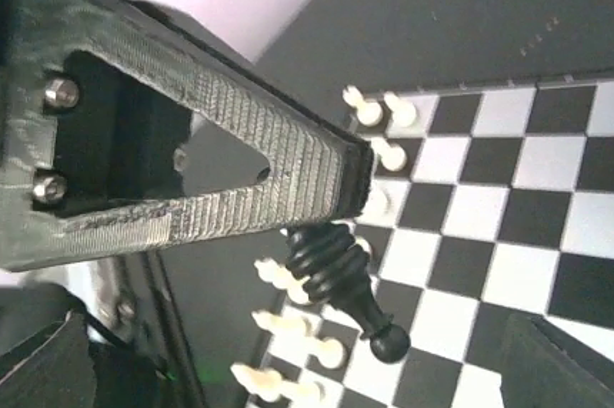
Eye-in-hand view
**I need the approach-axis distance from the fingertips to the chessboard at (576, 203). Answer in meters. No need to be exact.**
around 0.16m

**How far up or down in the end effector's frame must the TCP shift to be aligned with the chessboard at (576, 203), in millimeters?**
67mm down

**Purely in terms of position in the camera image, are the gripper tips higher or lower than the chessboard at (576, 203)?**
lower

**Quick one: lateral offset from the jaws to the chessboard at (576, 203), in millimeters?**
138mm right

